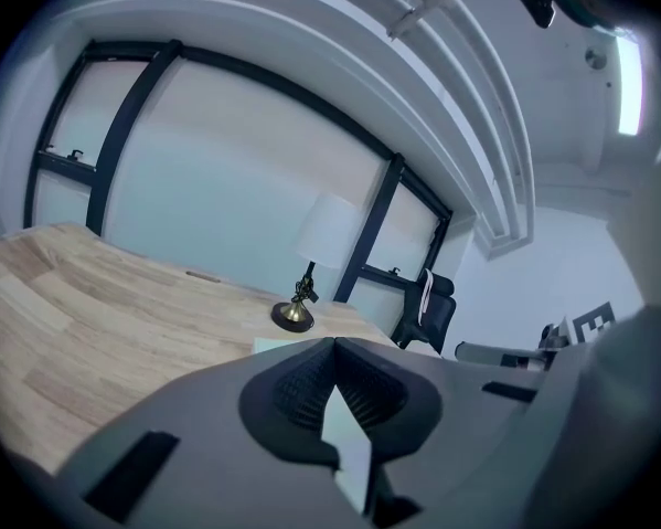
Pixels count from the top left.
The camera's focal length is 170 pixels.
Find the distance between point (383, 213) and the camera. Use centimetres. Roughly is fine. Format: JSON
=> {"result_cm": 108}
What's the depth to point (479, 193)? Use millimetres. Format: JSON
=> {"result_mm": 1140}
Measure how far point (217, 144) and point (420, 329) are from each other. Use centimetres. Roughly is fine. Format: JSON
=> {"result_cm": 174}
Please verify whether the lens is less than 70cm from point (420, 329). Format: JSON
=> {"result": false}
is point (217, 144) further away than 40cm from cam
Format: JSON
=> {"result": true}
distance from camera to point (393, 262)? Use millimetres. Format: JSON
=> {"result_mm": 1306}
